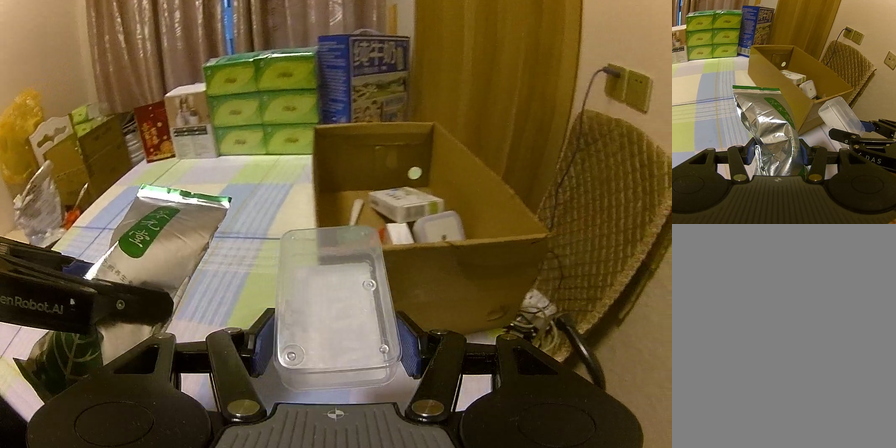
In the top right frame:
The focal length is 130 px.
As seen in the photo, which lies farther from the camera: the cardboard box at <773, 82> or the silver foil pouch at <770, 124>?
the cardboard box
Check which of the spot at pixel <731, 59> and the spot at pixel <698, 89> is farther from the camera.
the spot at pixel <731, 59>
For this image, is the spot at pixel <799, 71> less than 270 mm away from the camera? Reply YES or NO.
NO
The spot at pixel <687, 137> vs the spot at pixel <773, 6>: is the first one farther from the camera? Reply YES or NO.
NO
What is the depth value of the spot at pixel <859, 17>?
~595 mm
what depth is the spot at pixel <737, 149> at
~94 mm
